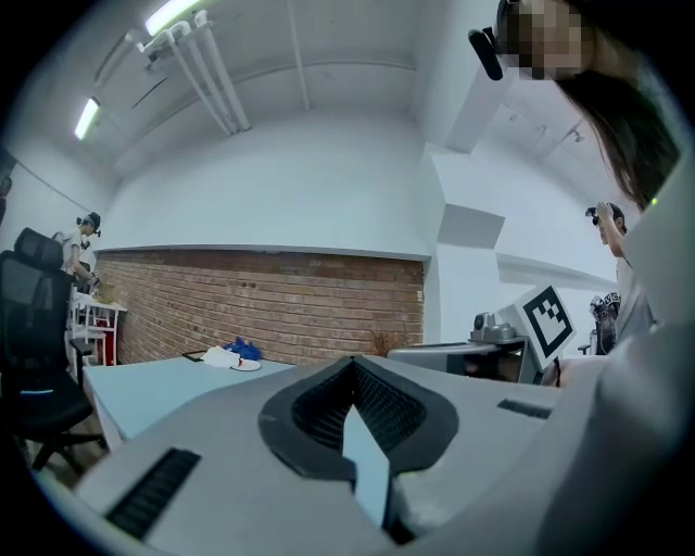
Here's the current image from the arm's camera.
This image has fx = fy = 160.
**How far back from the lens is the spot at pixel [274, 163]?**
approx. 41.5 inches

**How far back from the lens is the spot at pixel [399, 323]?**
approx. 36.0 inches

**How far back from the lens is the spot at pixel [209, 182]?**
approx. 41.0 inches

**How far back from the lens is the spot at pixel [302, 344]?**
approx. 35.0 inches

